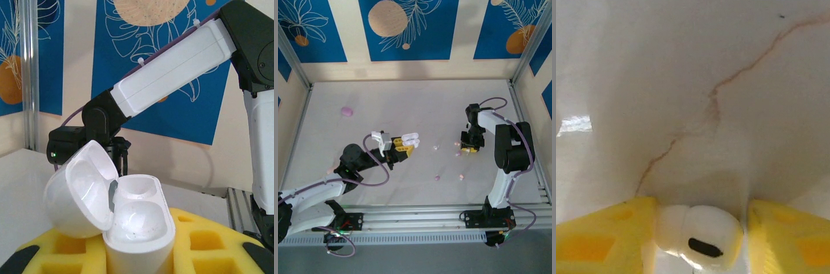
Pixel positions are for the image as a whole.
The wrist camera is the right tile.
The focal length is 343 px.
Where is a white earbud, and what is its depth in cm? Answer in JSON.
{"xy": [699, 235], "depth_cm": 8.1}
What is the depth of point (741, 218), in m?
0.091
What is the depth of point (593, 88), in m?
0.072
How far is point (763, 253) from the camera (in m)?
0.076
